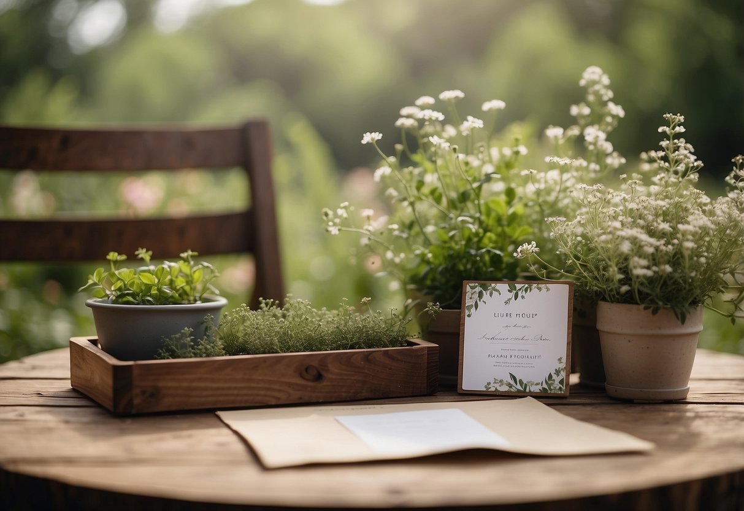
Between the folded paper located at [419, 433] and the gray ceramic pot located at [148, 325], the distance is 30.2 centimetres.
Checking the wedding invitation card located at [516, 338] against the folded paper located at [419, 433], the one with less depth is the folded paper.
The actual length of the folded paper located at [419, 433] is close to 38.1 centimetres.
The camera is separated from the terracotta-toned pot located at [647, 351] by 103.7 centimetres.
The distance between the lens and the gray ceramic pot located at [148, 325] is 102.8 centimetres.
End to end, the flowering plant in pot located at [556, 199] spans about 36.3 centimetres.
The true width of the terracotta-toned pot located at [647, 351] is 11.3 centimetres.
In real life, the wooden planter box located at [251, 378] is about 36.2 centimetres long.
